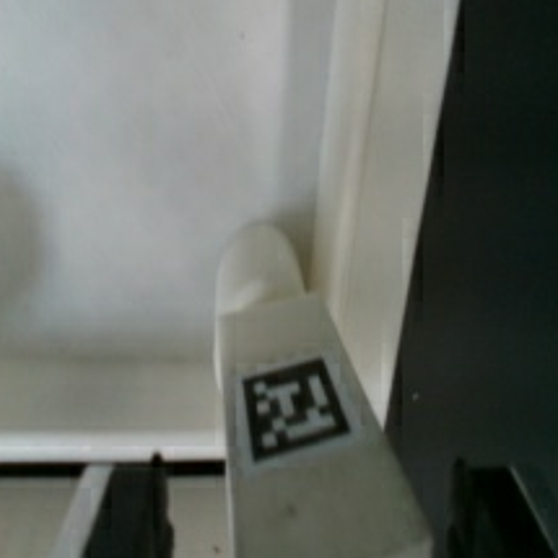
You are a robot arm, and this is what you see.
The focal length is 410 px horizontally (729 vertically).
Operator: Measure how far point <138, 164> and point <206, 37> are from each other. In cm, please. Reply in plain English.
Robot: Point <138, 164> and point <206, 37> sit about 3.4 centimetres from each other.
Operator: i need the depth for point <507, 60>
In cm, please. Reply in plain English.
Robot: From the viewpoint of this photo, point <507, 60> is 14.9 centimetres away.
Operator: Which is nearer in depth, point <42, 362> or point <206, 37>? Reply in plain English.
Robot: Looking at point <42, 362> and point <206, 37>, what sits nearer the lens is point <206, 37>.
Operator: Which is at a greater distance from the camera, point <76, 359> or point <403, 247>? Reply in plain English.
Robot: Of the two, point <76, 359> and point <403, 247>, the farther is point <76, 359>.
